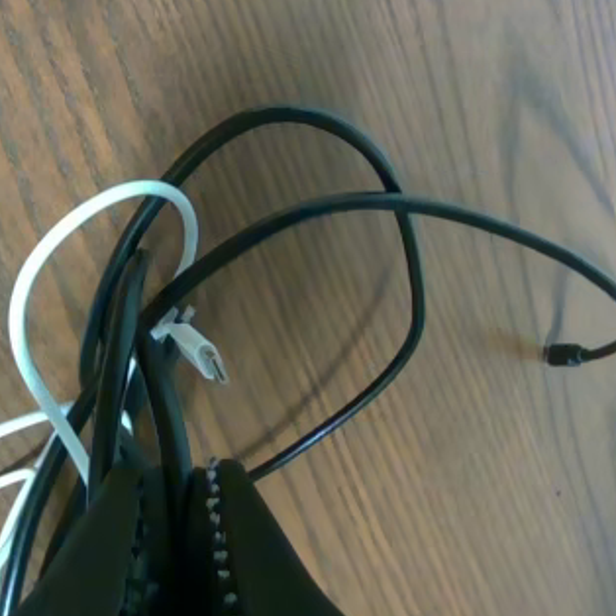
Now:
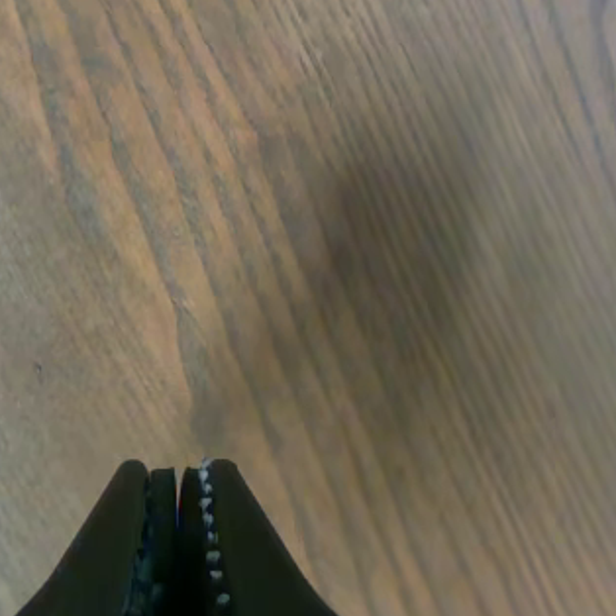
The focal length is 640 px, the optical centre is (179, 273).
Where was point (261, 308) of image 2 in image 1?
[63, 177]
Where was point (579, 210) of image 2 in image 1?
[396, 92]
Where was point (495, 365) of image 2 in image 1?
[306, 243]
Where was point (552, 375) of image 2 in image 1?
[360, 254]
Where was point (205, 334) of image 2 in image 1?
out of view
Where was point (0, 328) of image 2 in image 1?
out of view
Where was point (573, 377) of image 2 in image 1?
[380, 256]
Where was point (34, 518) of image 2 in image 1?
out of view
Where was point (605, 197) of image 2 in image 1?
[421, 80]
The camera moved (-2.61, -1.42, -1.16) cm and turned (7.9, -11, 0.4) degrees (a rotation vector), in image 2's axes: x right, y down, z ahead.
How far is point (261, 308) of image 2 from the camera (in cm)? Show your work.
Match in image 1: (63, 177)
Lens distortion: small
Without the rotation = (63, 177) rotated by (-7.9, 11, -0.4) degrees = (188, 267)
Parallax in x = 188 - 261 = -73 px
Pixels from centre = 188 - 179 = 9 px
Depth = (focal length · move right - pixels from centre · move ahead) / parallax = (640 · (-2.61) - 9 · (-1.16)) / (-73) = (-1670.4 - (-10.44)) / (-73) = -1659.96 / (-73) = 22.7 cm
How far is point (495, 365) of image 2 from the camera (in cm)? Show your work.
Match in image 1: (306, 243)
Lens distortion: small
Without the rotation = (306, 243) rotated by (-7.9, 11, -0.4) degrees = (441, 331)
Parallax in x = 441 - 495 = -54 px
Pixels from centre = 441 - 179 = 262 px
Depth = (focal length · move right - pixels from centre · move ahead) / parallax = (640 · (-2.61) - 262 · (-1.16)) / (-54) = (-1670.4 - (-303.92)) / (-54) = -1366.48 / (-54) = 25.3 cm
